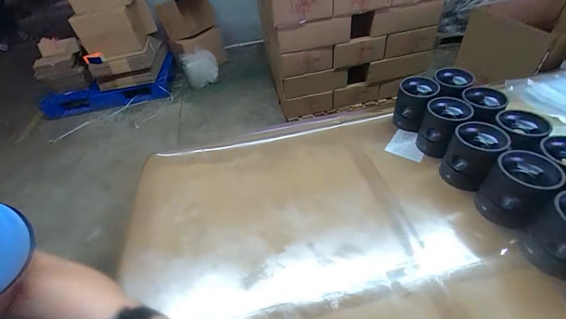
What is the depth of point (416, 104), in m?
0.672
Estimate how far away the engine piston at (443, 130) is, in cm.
64.1
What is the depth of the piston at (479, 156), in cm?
56.5
